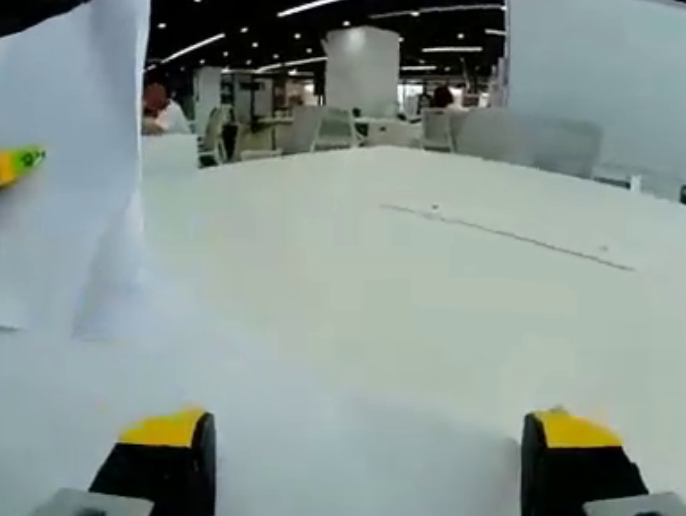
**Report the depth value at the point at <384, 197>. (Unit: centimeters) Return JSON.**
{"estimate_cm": 48.9}

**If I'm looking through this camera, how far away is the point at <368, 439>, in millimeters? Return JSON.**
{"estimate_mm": 131}

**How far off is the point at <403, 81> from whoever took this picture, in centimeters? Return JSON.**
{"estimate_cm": 461.6}

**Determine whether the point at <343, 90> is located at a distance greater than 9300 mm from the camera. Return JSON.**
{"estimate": false}

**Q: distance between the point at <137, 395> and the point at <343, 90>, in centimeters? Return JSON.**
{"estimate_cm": 482.8}

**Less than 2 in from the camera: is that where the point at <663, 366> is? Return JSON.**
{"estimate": false}

